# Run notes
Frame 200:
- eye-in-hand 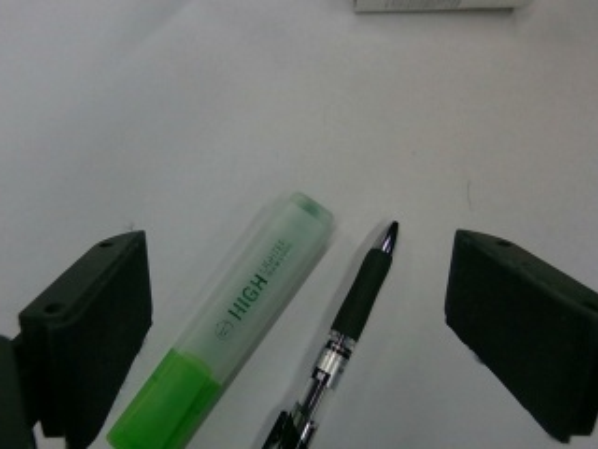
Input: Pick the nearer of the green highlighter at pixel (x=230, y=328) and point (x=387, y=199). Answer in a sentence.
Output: That's the green highlighter at pixel (x=230, y=328).
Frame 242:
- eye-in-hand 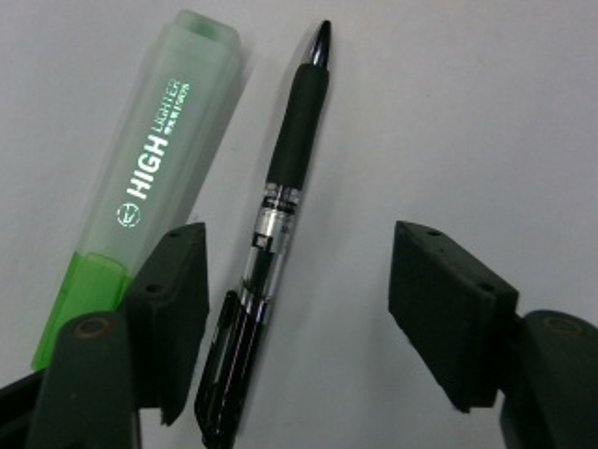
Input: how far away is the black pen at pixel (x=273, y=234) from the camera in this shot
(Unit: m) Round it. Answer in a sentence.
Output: The depth is 0.13 meters.
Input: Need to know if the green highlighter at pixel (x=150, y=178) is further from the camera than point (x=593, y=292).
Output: No.
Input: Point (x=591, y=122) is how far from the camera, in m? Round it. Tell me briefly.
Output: Roughly 0.14 meters.
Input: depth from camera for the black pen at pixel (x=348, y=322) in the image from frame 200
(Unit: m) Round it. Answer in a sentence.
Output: It's roughly 0.16 meters from the lens.
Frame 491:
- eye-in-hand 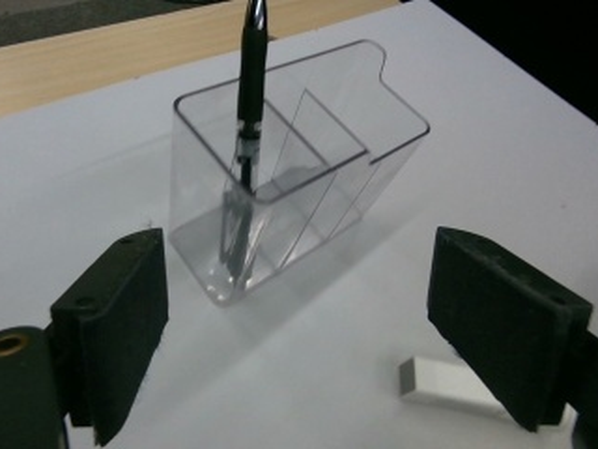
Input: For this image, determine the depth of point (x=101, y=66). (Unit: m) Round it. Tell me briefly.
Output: Depth: 0.33 meters.
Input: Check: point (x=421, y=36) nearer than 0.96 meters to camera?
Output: Yes.
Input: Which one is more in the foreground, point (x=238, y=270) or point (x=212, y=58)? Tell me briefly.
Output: Should be point (x=238, y=270).
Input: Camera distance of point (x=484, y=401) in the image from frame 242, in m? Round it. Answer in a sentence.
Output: It's 0.08 meters away.
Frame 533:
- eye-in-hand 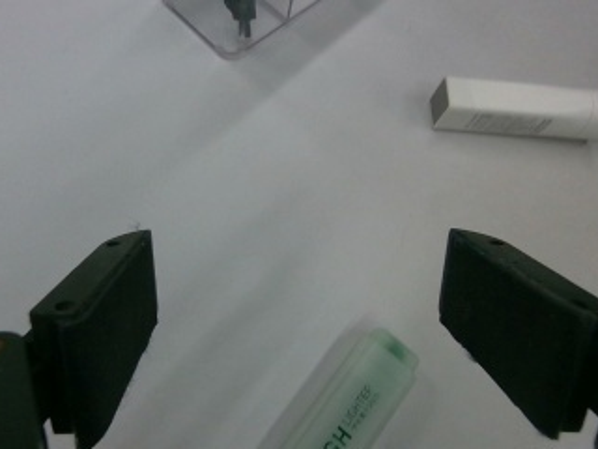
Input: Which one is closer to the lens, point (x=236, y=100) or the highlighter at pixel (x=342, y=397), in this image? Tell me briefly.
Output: Should be the highlighter at pixel (x=342, y=397).
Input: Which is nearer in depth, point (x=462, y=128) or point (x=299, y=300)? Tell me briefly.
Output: Closer: point (x=299, y=300)
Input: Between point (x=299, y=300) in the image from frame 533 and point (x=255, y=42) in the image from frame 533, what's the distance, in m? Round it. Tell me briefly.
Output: About 0.14 meters, straight-line.
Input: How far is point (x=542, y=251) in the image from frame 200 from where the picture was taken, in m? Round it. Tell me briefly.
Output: 0.19 meters, roughly.
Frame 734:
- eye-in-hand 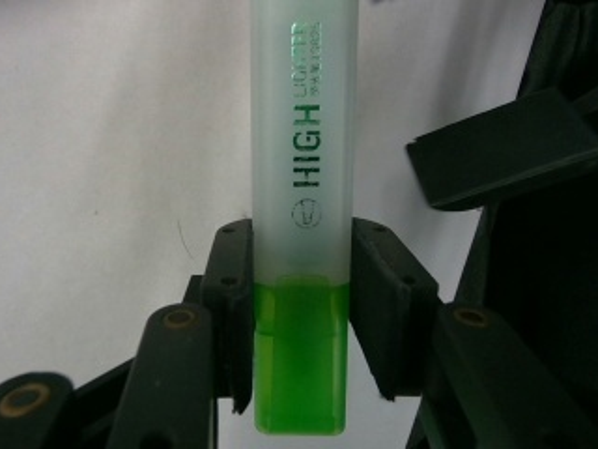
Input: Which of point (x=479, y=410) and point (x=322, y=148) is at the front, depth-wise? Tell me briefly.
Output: Point (x=479, y=410).
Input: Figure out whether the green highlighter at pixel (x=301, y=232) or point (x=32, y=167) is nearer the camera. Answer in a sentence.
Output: The closer one is the green highlighter at pixel (x=301, y=232).
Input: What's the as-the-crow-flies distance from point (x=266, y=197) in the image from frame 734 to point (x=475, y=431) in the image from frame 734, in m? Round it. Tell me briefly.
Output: Just about 0.05 meters.
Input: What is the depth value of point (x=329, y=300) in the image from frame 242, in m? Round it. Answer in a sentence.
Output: It's roughly 0.14 meters from the lens.
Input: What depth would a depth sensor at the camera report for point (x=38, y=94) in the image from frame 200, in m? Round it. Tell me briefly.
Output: Around 0.18 meters.
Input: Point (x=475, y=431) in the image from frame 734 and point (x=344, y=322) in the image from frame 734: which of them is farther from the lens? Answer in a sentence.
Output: Point (x=344, y=322) in the image from frame 734 is deeper.
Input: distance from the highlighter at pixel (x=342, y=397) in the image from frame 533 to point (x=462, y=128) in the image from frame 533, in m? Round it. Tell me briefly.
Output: Looks like 0.14 meters.
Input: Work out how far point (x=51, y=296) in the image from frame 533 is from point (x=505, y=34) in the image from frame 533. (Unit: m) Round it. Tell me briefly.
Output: Close to 0.28 meters.
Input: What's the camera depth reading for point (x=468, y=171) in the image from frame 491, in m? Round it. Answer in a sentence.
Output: It's about 0.36 meters away.
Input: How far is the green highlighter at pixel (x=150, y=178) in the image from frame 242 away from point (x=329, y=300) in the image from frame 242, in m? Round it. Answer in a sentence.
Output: They're about 0.07 meters apart.
